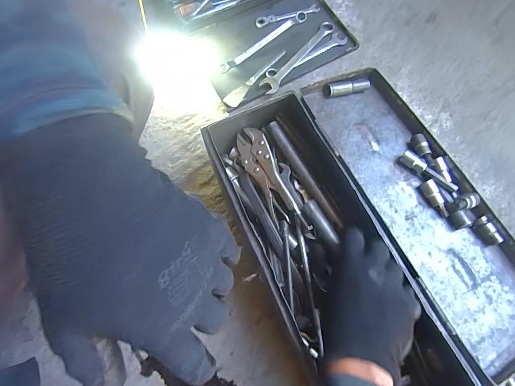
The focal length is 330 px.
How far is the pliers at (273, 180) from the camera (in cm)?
51.5
